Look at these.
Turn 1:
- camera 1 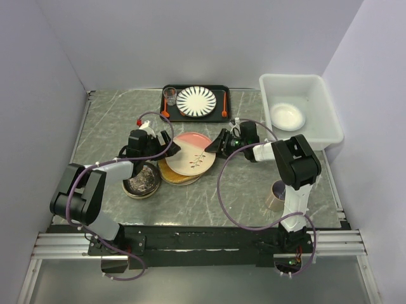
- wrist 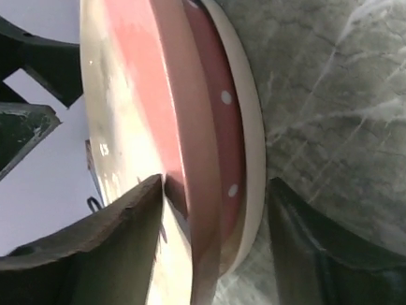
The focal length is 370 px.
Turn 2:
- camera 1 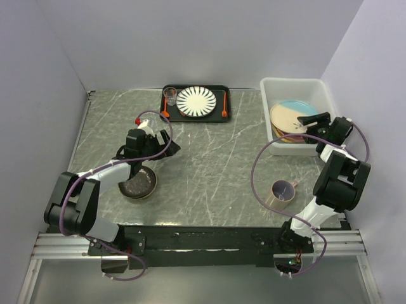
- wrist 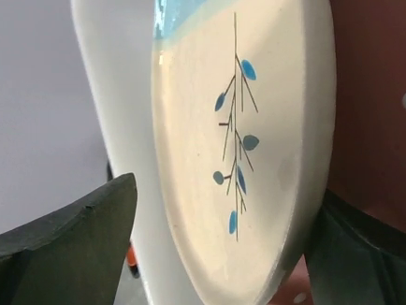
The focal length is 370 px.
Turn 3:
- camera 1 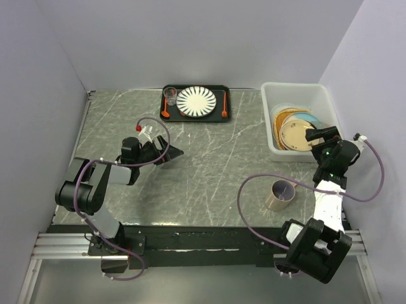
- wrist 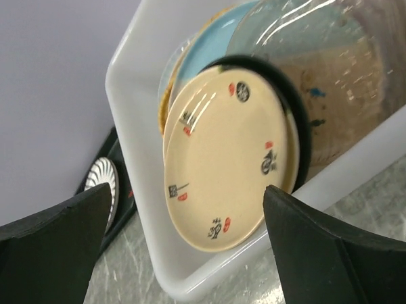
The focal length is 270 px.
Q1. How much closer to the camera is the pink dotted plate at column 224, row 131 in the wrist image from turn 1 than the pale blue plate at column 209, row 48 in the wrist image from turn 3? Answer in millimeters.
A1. 123 mm

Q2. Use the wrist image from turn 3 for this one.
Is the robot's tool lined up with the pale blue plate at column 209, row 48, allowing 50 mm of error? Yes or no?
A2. Yes

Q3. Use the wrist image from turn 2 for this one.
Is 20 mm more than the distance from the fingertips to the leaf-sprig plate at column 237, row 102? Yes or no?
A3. No

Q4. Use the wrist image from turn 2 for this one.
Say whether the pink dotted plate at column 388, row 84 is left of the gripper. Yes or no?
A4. No

